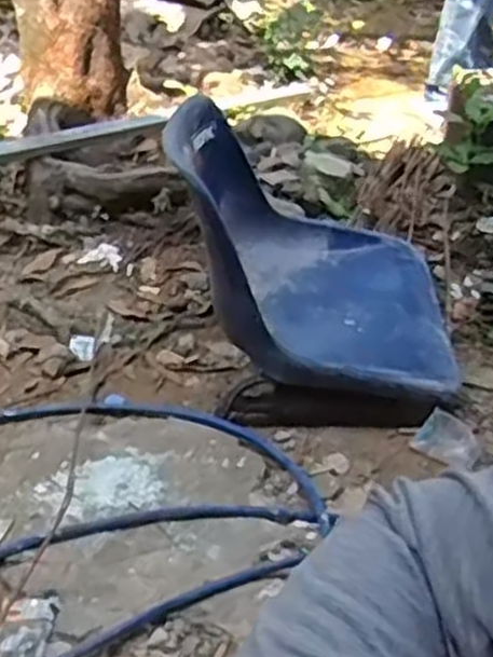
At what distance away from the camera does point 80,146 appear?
186.9 centimetres

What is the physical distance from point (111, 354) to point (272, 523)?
491mm

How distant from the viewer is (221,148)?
1.44 metres

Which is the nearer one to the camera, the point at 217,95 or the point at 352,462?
the point at 352,462

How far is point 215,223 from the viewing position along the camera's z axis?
1.18 meters

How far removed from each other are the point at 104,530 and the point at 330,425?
37.9 cm

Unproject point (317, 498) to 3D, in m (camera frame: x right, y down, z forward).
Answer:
(0.102, 0.238, 1.176)

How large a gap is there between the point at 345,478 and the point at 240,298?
12.07 inches

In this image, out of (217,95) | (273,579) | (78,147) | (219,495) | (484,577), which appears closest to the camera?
(484,577)

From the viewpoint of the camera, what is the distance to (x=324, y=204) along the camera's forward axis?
1782 millimetres

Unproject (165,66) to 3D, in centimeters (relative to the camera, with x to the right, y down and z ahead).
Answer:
(-27.0, -87.9, 270.8)

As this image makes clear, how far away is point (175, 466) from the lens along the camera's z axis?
124.5cm

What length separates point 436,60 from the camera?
2457mm

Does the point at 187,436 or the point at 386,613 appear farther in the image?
the point at 187,436

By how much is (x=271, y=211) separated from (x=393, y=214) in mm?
398

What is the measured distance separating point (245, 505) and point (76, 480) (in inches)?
9.80

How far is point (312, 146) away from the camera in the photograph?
6.585 feet

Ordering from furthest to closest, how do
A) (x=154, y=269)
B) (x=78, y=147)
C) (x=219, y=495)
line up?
(x=78, y=147), (x=154, y=269), (x=219, y=495)

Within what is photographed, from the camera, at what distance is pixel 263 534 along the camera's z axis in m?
1.13

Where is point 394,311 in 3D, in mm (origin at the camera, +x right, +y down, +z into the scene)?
(264, -32, 1451)

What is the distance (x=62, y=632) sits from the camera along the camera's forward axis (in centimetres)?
102.0

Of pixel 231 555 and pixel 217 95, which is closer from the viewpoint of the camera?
pixel 231 555

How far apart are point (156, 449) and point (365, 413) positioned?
1.069 feet
